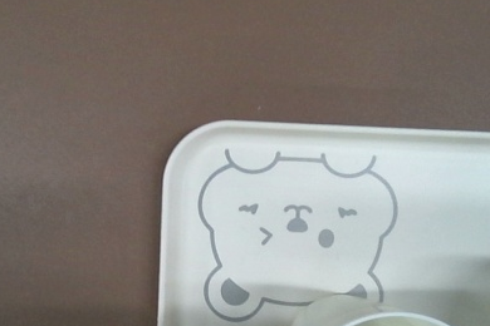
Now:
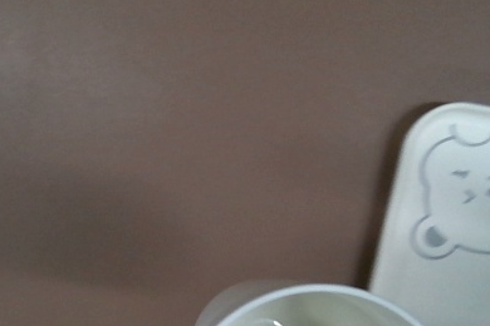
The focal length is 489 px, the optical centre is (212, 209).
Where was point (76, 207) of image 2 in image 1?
out of view
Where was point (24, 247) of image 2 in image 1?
out of view
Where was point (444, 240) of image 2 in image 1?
[246, 294]
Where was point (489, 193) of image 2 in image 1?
[289, 229]
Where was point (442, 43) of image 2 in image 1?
[199, 56]
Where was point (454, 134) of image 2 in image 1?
[231, 161]
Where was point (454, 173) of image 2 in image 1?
[241, 209]
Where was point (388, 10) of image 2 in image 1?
[129, 27]
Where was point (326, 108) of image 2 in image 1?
[74, 149]
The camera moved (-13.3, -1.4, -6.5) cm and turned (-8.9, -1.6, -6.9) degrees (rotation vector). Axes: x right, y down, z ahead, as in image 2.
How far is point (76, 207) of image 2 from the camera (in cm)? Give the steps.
Match in image 1: out of view, so can't triangulate
Estimated depth ≈ 33.8 cm
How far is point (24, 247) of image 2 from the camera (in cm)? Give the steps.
Match in image 1: out of view, so can't triangulate
Estimated depth ≈ 34.5 cm
